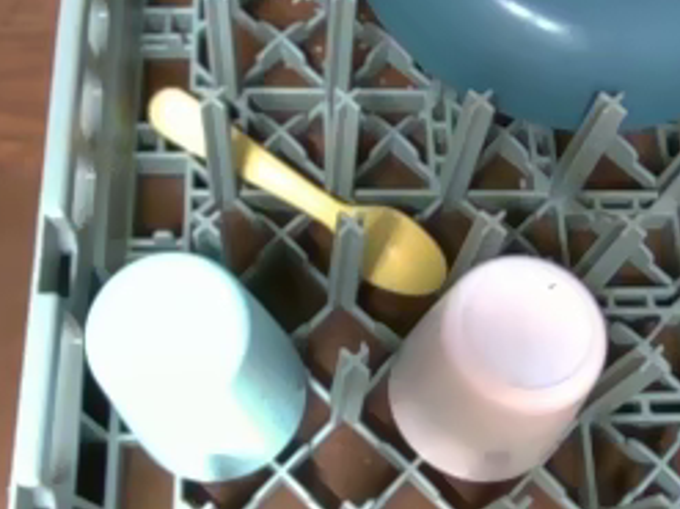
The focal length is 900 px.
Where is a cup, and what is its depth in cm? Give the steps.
Location: (496, 367)
Edge pixels: (432, 312), (567, 425)
Span in pixels = sqrt((567 - 432)^2 + (425 - 312)^2) = 176 px
Actual span ≈ 5.9 cm
Distance from the camera = focal length * actual span / span in pixels = 900 * 5.9 / 176 = 30.2 cm
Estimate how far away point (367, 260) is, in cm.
40.0
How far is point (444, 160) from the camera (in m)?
0.40
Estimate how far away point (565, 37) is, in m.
0.36
